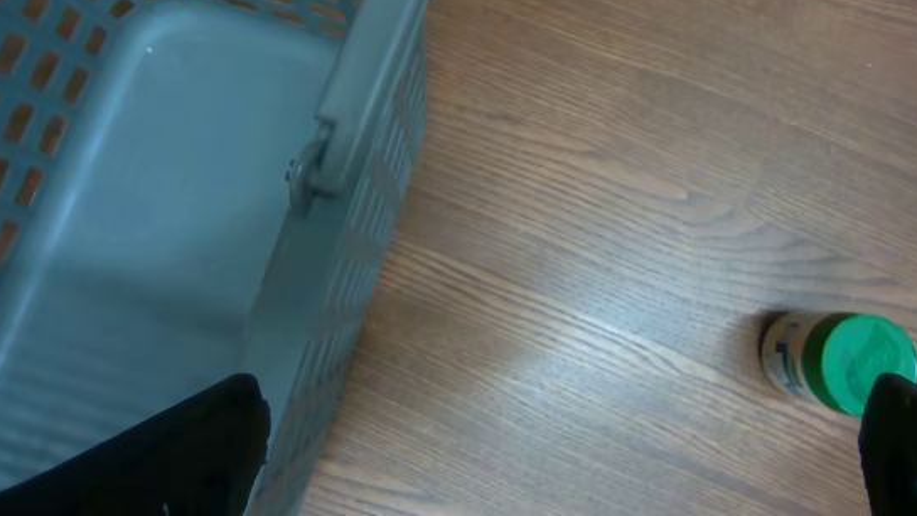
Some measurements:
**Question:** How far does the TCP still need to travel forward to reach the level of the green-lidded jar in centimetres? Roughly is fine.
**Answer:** approx. 16cm

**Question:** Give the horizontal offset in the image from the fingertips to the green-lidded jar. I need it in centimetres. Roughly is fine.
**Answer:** right: 16cm

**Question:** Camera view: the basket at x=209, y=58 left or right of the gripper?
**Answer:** left

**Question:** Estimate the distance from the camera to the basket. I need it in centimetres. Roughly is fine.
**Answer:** approx. 42cm

